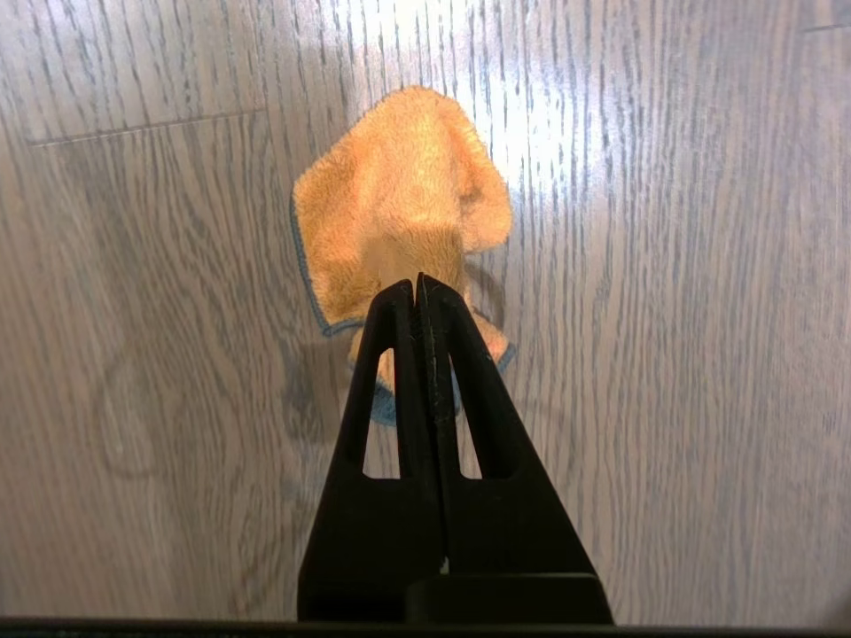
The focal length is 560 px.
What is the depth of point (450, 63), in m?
0.270
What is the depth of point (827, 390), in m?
0.318
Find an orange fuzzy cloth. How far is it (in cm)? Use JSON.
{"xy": [401, 198], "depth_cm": 25.5}
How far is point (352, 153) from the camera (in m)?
0.280
